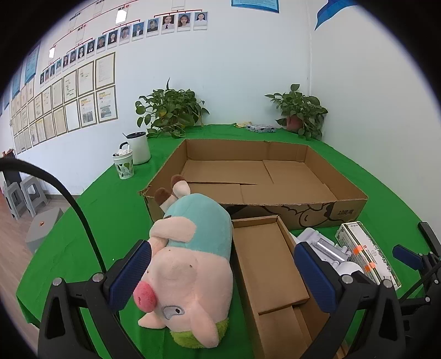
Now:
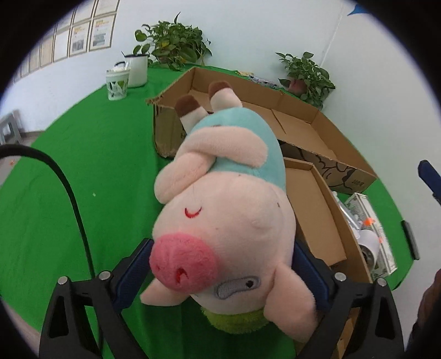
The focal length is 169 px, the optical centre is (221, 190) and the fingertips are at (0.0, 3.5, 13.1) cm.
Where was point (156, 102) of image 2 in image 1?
[144, 193]
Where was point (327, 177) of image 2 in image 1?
[306, 219]
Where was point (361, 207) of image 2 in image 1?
[349, 237]
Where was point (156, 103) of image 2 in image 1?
[144, 194]
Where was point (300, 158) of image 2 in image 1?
[265, 213]
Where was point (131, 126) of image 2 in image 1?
[137, 205]
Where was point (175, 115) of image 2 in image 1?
[157, 203]
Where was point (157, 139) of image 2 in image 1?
[153, 218]
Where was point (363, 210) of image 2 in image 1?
[351, 239]
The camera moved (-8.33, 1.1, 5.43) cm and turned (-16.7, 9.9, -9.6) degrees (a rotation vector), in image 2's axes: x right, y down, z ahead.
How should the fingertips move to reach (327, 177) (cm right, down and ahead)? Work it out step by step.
In image 1: (306, 219)
Lens distortion: too large to triangulate
Depth ~ 25.0 cm
Right of the camera ~ 18.3 cm
Down from the camera ~ -2.2 cm
From the fingertips = (right, down, depth) - fingertips = (18.3, -2.2, 25.0) - (0.0, 3.5, 13.1) = (18.3, -5.7, 11.9) cm
Between the fingers? no
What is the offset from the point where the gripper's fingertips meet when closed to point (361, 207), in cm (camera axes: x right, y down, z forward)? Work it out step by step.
In image 1: (349, 237)
Lens distortion: too large to triangulate
Depth ~ 21.5 cm
Right of the camera ~ 23.9 cm
Down from the camera ~ 3.0 cm
From the fingertips = (right, down, depth) - fingertips = (23.9, 3.0, 21.5) - (0.0, 3.5, 13.1) = (23.9, -0.5, 8.4) cm
Between the fingers? no
